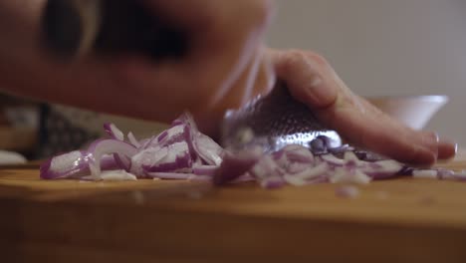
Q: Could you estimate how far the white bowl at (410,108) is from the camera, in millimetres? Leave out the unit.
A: 658
